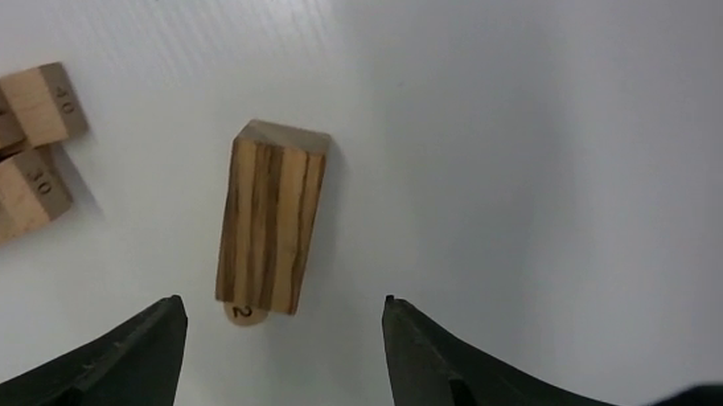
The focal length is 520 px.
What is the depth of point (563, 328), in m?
0.208
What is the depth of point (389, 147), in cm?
18.4
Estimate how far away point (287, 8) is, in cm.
16.7
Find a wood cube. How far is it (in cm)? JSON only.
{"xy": [278, 163], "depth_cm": 16.0}
